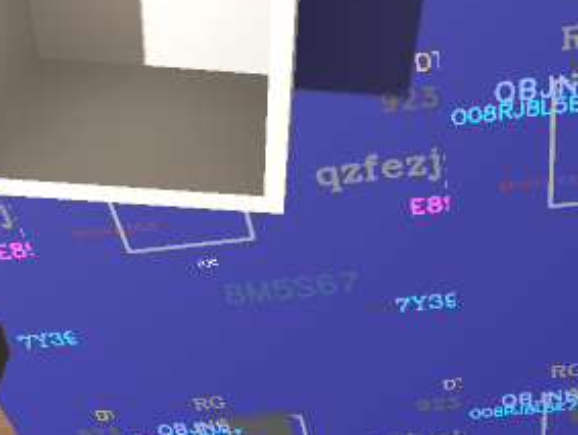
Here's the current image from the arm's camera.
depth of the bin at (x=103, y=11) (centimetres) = 29.3
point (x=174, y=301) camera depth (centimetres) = 38.3
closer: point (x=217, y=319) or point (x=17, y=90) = point (x=17, y=90)
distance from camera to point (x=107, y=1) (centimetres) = 29.0
